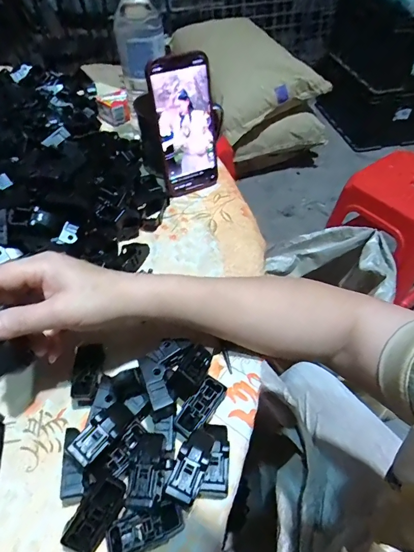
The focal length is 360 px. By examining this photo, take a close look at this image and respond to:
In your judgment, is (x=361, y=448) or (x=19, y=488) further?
(x=361, y=448)

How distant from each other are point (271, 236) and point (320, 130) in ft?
1.849

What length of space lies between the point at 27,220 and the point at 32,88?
405mm

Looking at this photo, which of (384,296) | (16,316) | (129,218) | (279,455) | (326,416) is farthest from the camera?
(279,455)

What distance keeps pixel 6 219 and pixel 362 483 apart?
22.06 inches

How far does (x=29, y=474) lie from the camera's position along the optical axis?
273 mm

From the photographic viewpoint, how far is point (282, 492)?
0.534 meters

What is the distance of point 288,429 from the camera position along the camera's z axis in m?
0.559

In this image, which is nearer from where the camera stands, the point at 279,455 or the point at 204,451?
the point at 204,451

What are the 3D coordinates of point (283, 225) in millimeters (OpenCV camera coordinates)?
(387, -254, 1816)

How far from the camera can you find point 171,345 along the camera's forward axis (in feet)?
1.046

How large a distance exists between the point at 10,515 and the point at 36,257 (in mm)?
185

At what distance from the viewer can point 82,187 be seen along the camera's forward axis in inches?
15.98

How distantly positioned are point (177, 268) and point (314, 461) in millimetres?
362

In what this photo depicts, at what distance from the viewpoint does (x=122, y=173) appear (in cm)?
47.3

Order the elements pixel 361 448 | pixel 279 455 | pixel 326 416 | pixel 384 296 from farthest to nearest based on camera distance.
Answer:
pixel 279 455 → pixel 384 296 → pixel 326 416 → pixel 361 448

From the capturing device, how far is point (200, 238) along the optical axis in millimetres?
433

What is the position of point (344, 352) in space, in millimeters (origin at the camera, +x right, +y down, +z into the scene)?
(125, 70, 327)

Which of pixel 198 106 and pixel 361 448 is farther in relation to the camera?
pixel 361 448

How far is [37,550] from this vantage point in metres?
0.242

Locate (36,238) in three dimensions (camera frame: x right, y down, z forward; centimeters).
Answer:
(-18.7, -4.1, 39.3)

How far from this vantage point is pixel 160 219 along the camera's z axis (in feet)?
1.472

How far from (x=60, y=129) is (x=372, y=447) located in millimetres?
614
